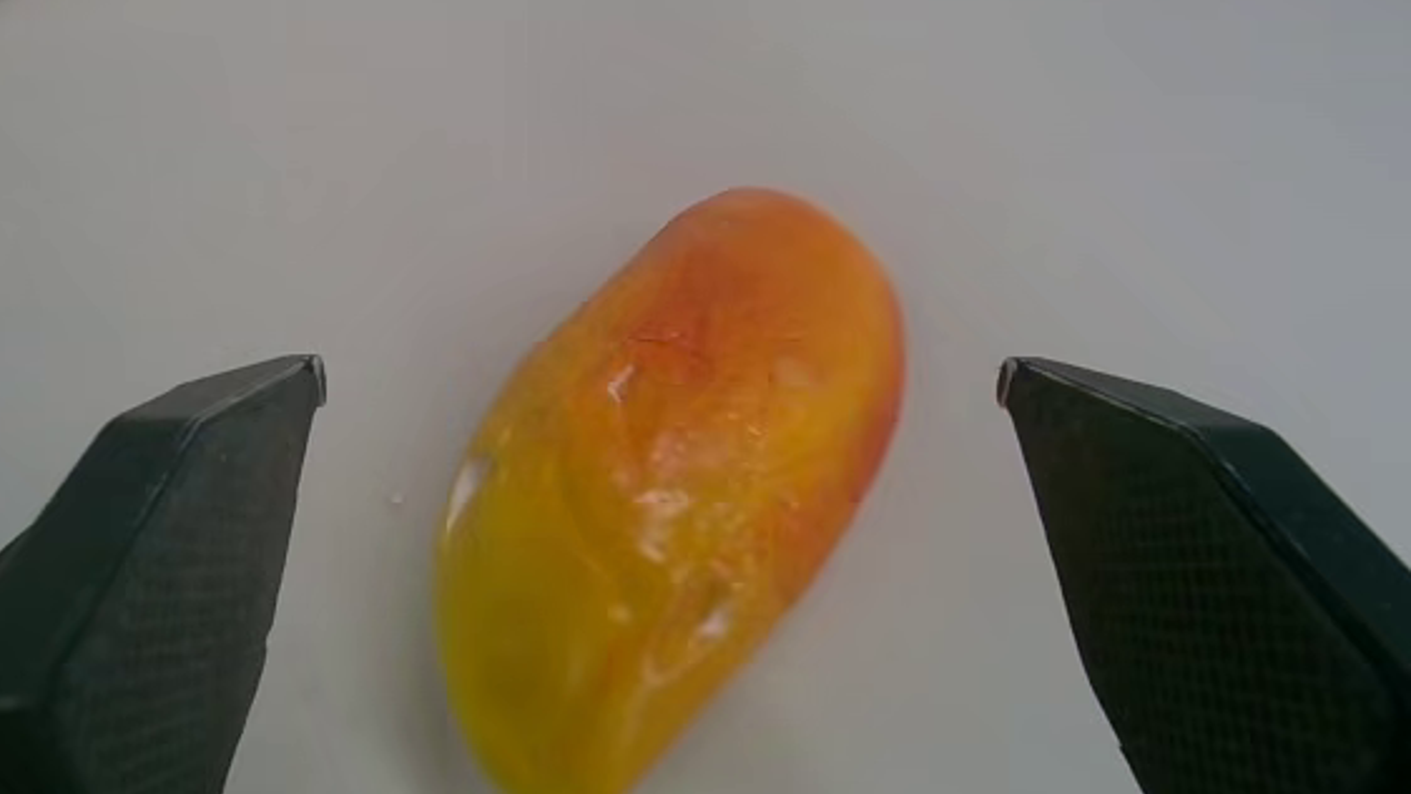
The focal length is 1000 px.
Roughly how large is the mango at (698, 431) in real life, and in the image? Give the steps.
Physical span ≈ 10.3 cm
Edges: (460, 725), (855, 240)
Apparent span = √((855 − 460)² + (725 − 240)²) = 625 px
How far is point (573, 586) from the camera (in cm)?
13.5
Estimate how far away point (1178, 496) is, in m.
0.072
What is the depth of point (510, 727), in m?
0.135
